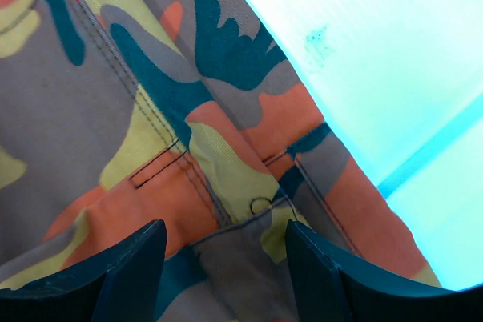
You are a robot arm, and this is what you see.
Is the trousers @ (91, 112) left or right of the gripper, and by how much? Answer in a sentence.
With respect to the gripper tips, the lateral displacement of the trousers @ (91, 112) is 6.7 centimeters left.
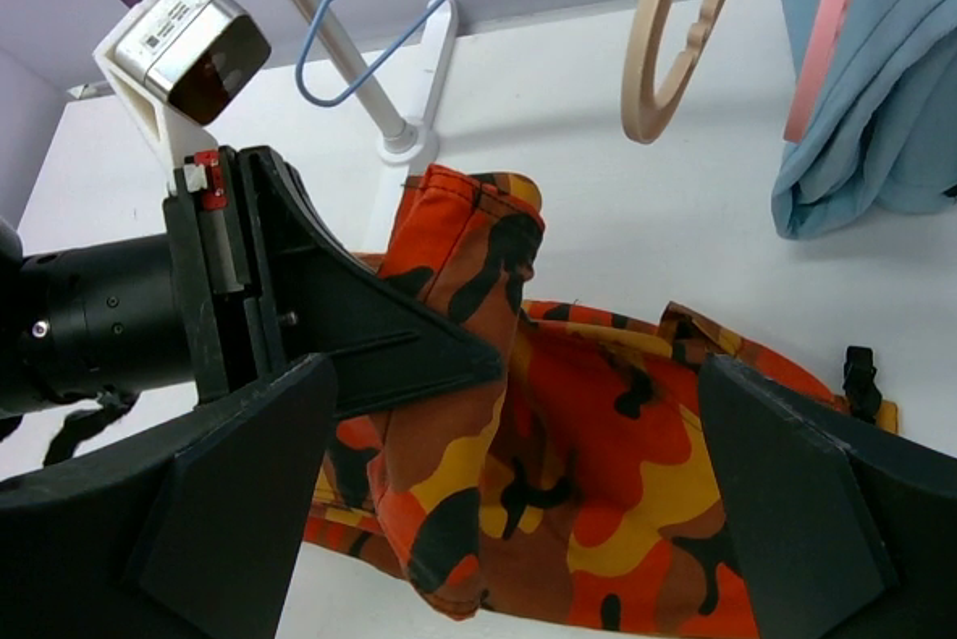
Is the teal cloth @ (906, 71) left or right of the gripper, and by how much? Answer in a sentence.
With respect to the gripper tips, the lateral displacement of the teal cloth @ (906, 71) is 21.2 centimeters right.
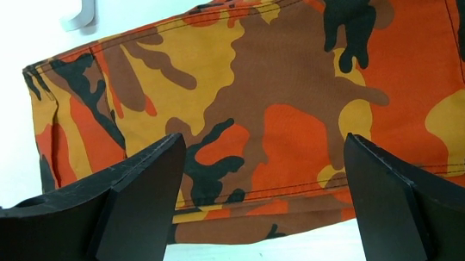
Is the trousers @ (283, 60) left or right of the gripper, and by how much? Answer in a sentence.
With respect to the gripper tips, the lateral displacement of the trousers @ (283, 60) is 1.8 centimeters right.
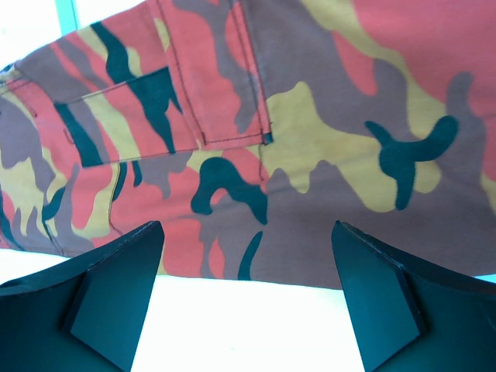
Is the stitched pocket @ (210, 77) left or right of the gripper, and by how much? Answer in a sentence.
With respect to the gripper tips, the lateral displacement of the stitched pocket @ (210, 77) is 2.6 centimeters left.
